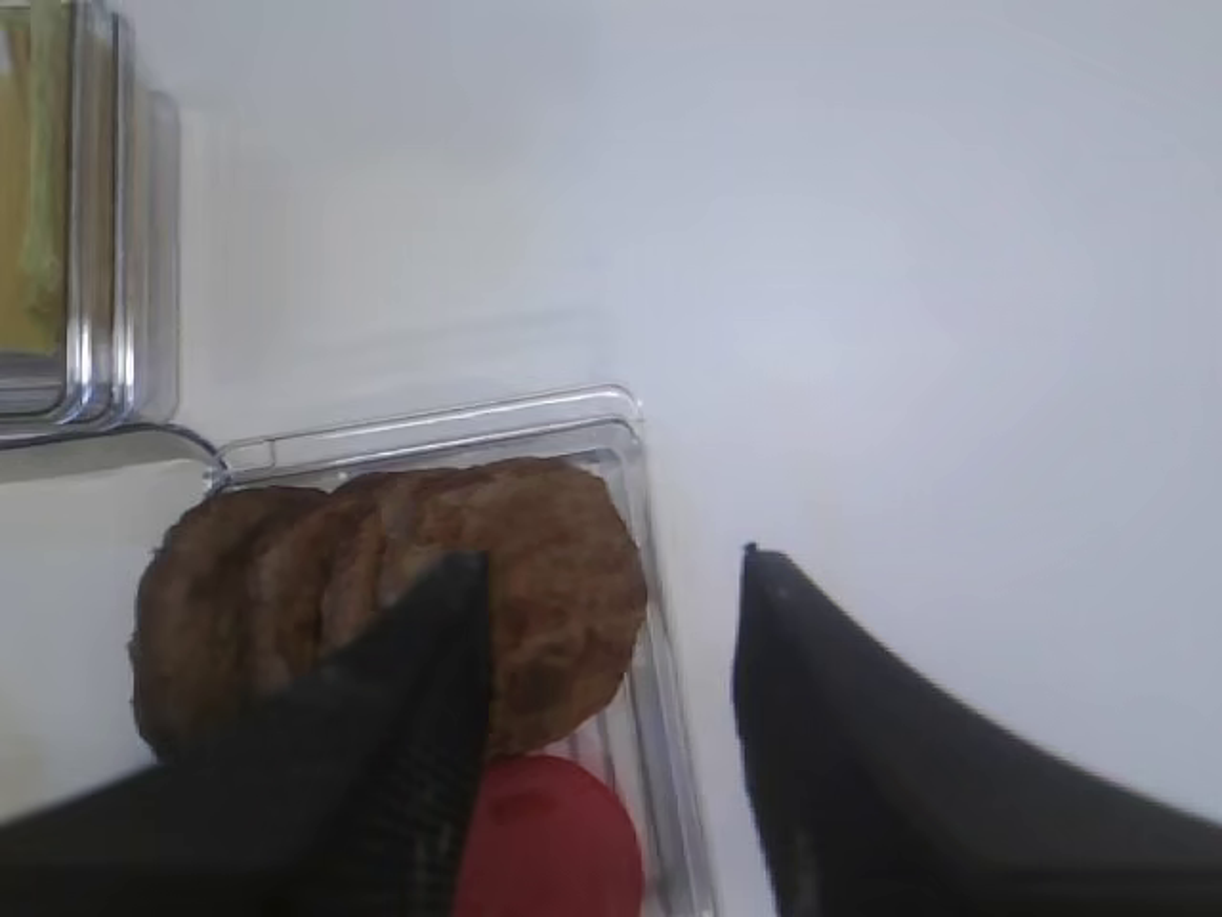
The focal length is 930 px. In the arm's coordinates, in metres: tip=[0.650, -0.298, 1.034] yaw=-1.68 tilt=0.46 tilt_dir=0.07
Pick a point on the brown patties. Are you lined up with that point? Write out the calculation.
Brown patties: pixel (514, 574)
Going straight down, the gripper lands at: (659, 567)
Error right in the image ~ -0.042 m
Error up in the image ~ 0.001 m
Image right, in the arm's axes = (cos(yaw), sin(yaw)) = (cos(-1.68), sin(-1.68)) = (-0.109, -0.994)
Image up, in the arm's axes = (-sin(yaw), cos(yaw)) = (0.994, -0.109)
Move = error right * image right + error up * image up = -0.042 * (-0.109, -0.994) + 0.001 * (0.994, -0.109) = (0.006, 0.042) m
Target = tip + move = (0.650, -0.298) + (0.006, 0.042) = (0.656, -0.256) m
Distance to move = sqrt(0.006**2 + 0.042**2) = 0.042 m
Lined up (within 0.02 m)? 0.042 >= 0.02, so no
